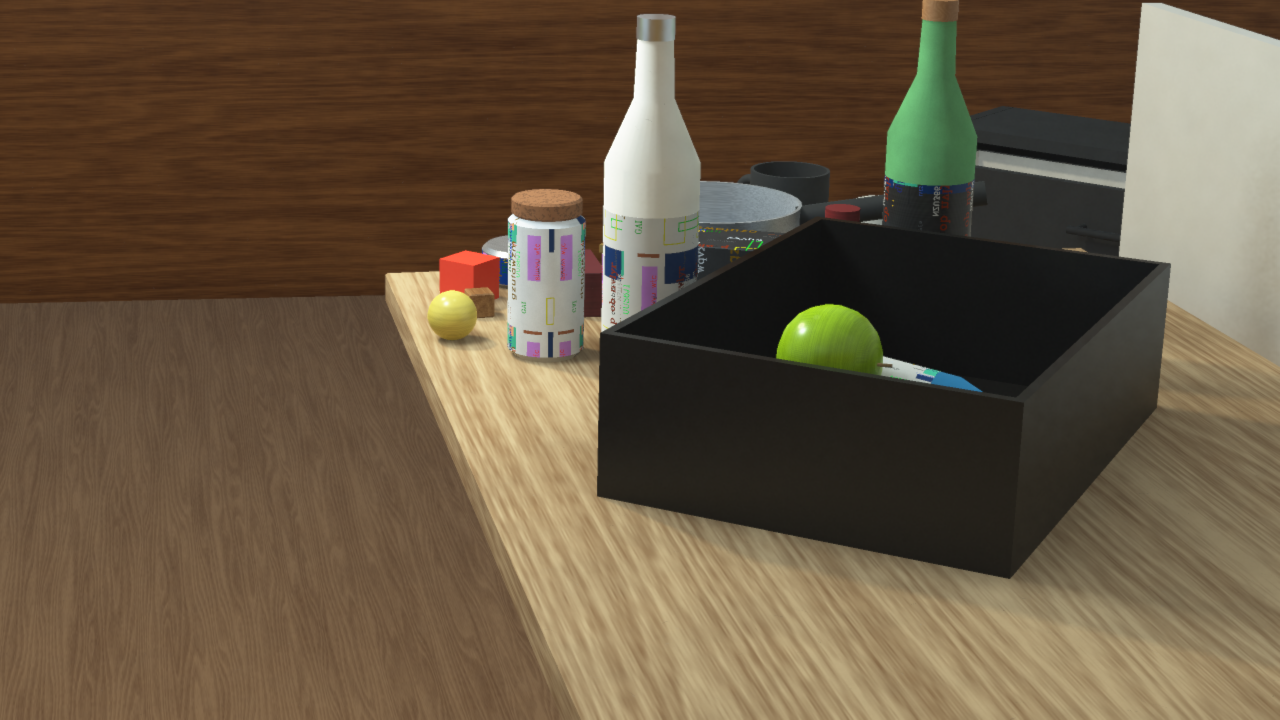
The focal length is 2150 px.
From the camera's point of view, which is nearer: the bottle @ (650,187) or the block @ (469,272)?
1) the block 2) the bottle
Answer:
2)
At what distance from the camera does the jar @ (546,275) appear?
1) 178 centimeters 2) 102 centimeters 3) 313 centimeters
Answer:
1)
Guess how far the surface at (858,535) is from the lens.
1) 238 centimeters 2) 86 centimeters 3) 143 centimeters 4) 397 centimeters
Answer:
3)
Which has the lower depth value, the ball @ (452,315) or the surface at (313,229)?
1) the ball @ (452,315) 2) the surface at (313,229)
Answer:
1)
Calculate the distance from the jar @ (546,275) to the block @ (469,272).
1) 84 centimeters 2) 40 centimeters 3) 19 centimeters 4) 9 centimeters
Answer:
3)
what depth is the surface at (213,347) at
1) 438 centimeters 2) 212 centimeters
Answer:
1)
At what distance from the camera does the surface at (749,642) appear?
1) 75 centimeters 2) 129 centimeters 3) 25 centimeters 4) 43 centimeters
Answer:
2)
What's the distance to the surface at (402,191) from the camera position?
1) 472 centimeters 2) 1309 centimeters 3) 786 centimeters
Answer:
1)
